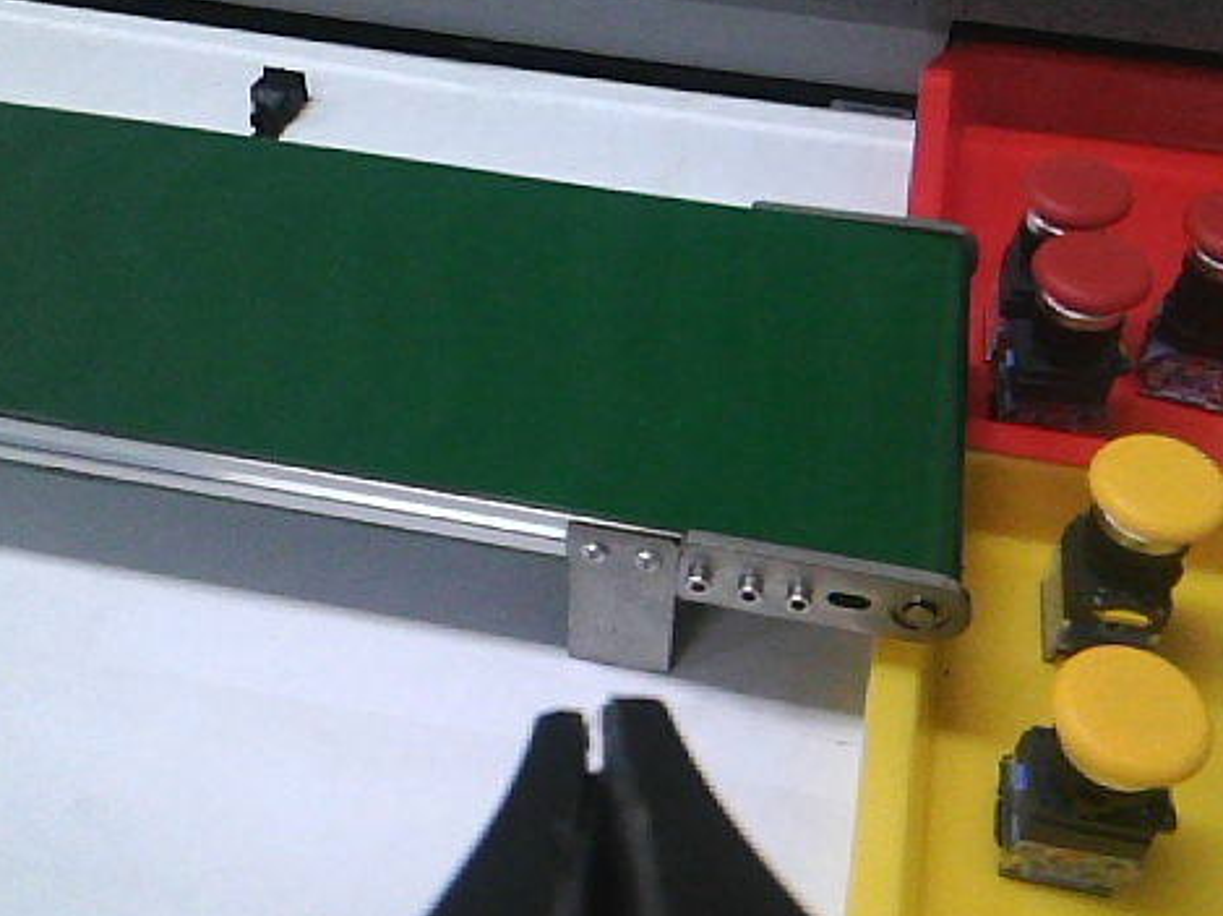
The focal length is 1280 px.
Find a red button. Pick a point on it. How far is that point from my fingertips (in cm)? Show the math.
Where the fingertips would meet: at (621, 807), depth ≈ 11.7 cm
Red button: at (1075, 191), depth ≈ 44.9 cm
Forward = object depth − fingertip depth = 44.9 − 11.7 = 33.2 cm
Right of the fingertips ≈ 16.6 cm
Down from the fingertips ≈ -12.3 cm
Total distance = √(forward² + right² + down²) = √(33.2² + 16.6² + (-12.3)²) = 39.1 cm
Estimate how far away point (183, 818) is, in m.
0.379
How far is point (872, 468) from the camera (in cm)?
37.5
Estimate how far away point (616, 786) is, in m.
0.095
